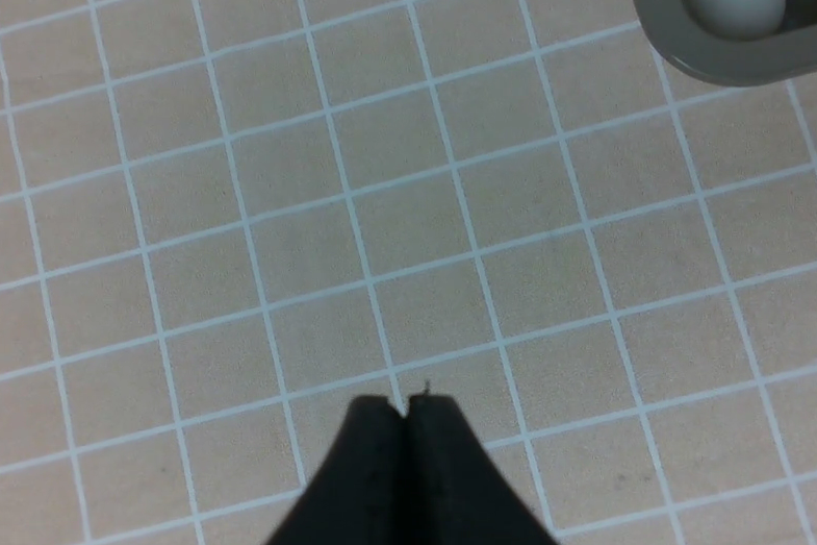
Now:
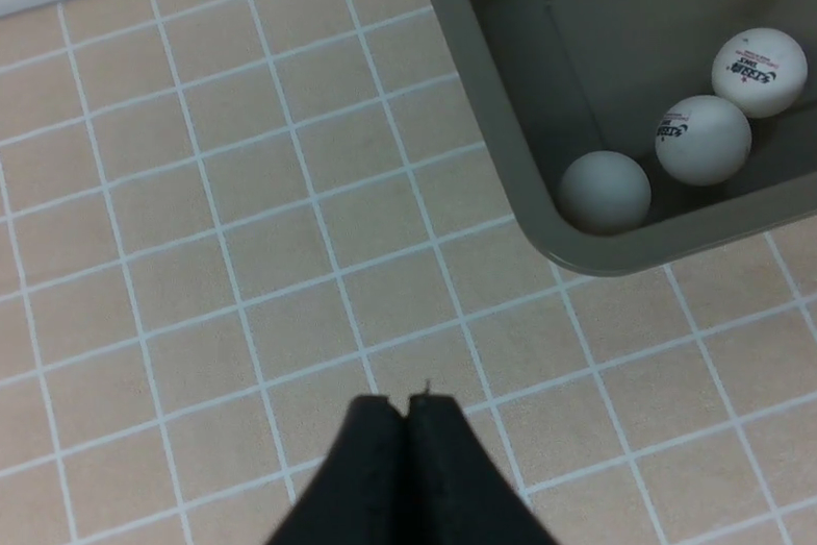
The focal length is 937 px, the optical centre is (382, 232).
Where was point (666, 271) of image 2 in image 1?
[790, 93]
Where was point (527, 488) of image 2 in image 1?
[616, 311]
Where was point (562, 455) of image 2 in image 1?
[657, 281]
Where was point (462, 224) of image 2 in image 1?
[568, 34]
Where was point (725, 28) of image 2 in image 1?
out of view
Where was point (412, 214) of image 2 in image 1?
[515, 20]
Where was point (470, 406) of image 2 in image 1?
[564, 226]
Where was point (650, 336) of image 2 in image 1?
[765, 162]
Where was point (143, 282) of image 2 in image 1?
[228, 81]
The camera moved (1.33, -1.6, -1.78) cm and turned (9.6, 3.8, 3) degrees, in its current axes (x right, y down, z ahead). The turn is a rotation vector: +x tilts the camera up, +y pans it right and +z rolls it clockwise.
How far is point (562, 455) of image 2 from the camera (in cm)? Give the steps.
In image 1: (657, 281)
Lens distortion: small
Corrected for the turn = (657, 281) rotated by (-9.6, -3.8, -3) degrees = (602, 426)
Parallax in x = 602 - 562 = 40 px
Pixels from centre = 602 - 382 = 220 px
Depth = (focal length * move right - pixels from centre * move ahead) / parallax = (937 * 1.33 - 220 * (-1.78)) / 40 = (1246.21 - (-391.6)) / 40 = 1637.81 / 40 = 40.9 cm
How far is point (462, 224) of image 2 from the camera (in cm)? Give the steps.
In image 1: (568, 34)
Lens distortion: small
Corrected for the turn = (568, 34) rotated by (-9.6, -3.8, -3) degrees = (495, 188)
Parallax in y = 188 - 224 = -36 px
Pixels from centre = 188 - 232 = -44 px
Depth = (focal length * move down - pixels from centre * move ahead) / parallax = (937 * (-1.6) - (-44) * (-1.78)) / (-36) = (-1499.2 - 78.32) / (-36) = -1577.52 / (-36) = 43.8 cm
